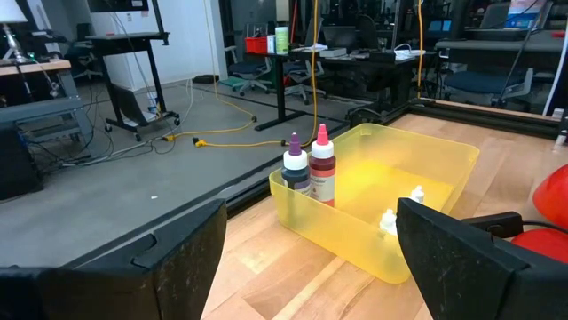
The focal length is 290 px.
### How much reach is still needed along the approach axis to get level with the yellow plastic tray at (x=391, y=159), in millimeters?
374

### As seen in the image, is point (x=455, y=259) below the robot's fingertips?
yes

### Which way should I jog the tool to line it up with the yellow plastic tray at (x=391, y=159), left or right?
right

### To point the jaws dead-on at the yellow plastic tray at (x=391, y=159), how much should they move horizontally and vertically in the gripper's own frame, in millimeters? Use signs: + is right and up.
[171, -109]

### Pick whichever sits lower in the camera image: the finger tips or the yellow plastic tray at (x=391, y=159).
the finger tips

